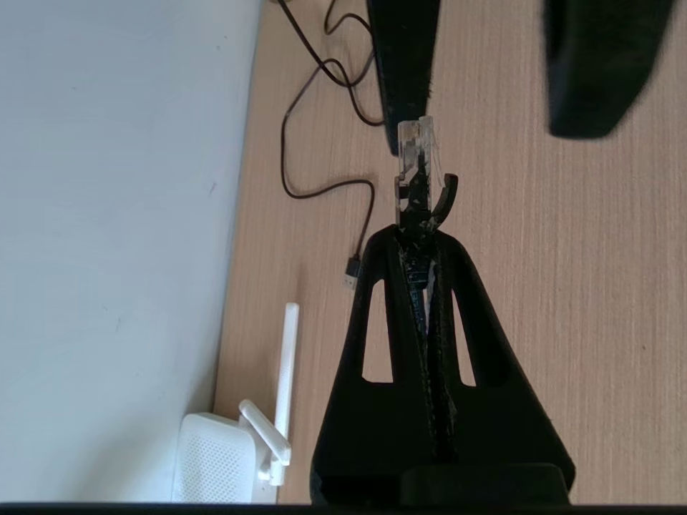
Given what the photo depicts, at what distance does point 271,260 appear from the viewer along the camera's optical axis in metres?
0.501

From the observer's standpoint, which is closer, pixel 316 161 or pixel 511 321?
pixel 511 321

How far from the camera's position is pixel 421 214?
11.6 cm

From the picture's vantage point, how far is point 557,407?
30.6 centimetres

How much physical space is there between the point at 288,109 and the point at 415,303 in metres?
0.462

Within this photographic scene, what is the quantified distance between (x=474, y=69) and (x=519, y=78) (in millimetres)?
44

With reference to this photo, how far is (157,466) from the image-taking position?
47.3 cm

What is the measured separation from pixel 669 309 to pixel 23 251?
0.479 meters

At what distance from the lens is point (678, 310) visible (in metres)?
0.272

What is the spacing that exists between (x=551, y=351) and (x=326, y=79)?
351 mm

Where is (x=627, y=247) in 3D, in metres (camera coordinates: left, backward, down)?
(-0.186, -0.294, -0.006)

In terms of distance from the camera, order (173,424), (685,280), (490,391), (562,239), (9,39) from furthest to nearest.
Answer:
(173,424)
(9,39)
(562,239)
(685,280)
(490,391)

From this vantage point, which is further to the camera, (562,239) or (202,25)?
(202,25)

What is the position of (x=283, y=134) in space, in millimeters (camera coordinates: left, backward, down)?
(66, -524, -136)

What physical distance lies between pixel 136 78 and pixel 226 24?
5.70 inches

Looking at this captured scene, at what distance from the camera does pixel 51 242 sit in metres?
0.411

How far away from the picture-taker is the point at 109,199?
448mm

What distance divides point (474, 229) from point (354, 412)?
1.010ft

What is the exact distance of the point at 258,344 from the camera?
0.492 metres

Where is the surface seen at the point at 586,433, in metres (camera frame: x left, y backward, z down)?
(-0.159, -0.293, 0.115)

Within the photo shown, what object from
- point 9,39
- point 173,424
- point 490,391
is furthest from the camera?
point 173,424

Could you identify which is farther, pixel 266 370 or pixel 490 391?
pixel 266 370

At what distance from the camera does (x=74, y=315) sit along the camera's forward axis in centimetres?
42.2
